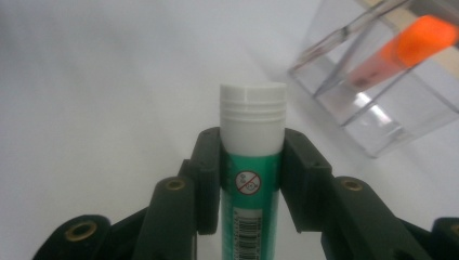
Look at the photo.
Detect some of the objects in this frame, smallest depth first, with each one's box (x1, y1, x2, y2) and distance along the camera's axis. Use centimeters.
1. orange cap tube: [349, 15, 459, 91], 14.2 cm
2. clear plastic container: [291, 0, 459, 157], 16.2 cm

